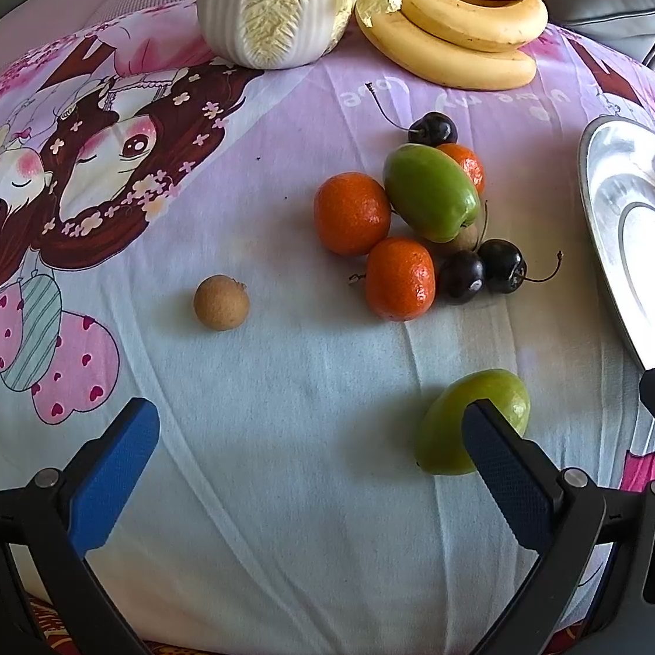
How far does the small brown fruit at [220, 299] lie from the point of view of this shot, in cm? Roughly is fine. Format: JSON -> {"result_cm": 15}
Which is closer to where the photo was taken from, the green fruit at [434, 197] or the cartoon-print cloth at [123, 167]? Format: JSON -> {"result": "green fruit"}
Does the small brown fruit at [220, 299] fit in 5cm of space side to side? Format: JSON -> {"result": true}
